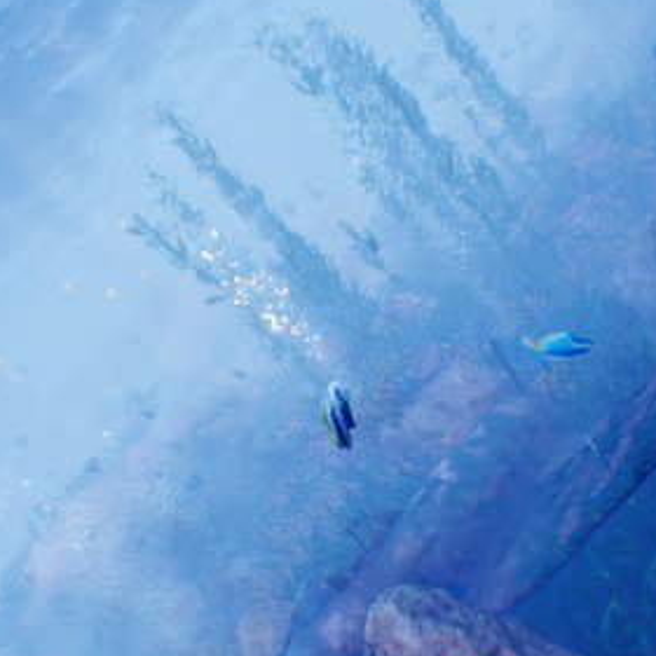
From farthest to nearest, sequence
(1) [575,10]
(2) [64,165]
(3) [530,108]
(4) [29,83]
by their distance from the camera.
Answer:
(2) [64,165] → (1) [575,10] → (3) [530,108] → (4) [29,83]

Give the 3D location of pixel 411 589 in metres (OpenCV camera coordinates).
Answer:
(0.86, 2.70, 7.29)

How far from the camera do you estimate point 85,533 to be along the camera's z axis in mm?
23050

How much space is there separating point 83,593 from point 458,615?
701 inches

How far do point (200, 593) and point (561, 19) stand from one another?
3081 cm

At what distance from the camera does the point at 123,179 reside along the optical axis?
51.1 meters

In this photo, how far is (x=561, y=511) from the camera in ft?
27.4

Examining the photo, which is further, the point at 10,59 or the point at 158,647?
the point at 10,59

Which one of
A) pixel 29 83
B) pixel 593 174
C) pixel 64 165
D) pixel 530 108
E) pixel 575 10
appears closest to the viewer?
pixel 593 174

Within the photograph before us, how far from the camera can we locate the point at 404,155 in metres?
21.9

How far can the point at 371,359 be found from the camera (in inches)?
720

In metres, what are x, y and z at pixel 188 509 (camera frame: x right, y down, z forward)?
(-4.26, 5.74, 22.75)

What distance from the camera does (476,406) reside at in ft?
44.4

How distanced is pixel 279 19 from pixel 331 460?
43.5 m

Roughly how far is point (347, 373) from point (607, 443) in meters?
10.9

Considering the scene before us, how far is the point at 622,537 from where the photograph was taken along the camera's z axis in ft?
27.0

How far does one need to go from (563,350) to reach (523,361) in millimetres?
10087

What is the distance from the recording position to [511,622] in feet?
24.1

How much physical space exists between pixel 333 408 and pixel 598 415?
7600 millimetres

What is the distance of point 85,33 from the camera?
25232mm

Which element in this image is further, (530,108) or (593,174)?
(530,108)

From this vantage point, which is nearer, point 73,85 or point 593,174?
point 593,174

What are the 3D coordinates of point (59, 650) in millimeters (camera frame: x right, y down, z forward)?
(-7664, 9313, 20600)
